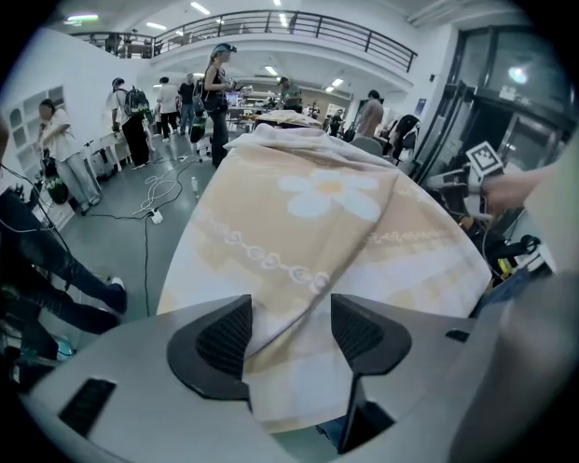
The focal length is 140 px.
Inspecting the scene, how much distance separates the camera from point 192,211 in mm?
1179

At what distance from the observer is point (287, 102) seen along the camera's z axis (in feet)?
8.866

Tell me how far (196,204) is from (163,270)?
0.729 metres

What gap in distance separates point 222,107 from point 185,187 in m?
1.077

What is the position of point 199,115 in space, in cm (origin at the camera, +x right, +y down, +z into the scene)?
(-119.7, -153.2, 134.8)

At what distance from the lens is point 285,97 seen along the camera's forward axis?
2574 mm

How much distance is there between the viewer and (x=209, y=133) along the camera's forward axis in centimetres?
197.7

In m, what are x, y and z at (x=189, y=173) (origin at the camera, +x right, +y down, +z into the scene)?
(-1.385, -0.795, 1.623)

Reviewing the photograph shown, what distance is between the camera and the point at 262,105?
308.6cm

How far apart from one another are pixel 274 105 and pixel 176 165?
10.354ft

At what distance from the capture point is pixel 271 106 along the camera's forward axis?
3.128 metres

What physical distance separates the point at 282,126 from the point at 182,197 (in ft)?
4.194

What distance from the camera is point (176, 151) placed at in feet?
7.145

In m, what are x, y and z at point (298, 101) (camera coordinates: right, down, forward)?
(0.230, -3.293, 2.748)

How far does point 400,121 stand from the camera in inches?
85.52

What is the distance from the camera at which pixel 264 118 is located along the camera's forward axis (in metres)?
1.114
